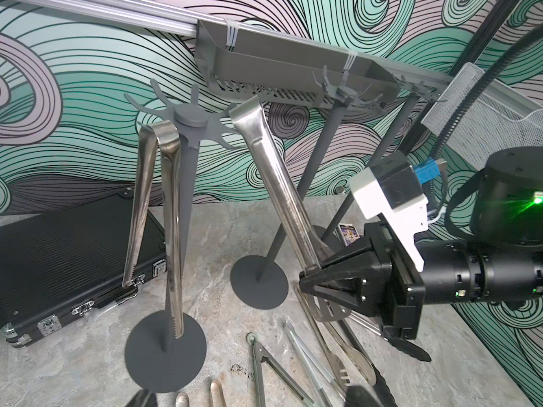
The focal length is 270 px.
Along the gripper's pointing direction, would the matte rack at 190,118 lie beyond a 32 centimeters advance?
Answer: no
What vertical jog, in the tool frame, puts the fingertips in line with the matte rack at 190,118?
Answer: up: 7.2 centimeters
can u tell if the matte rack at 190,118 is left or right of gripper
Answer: left
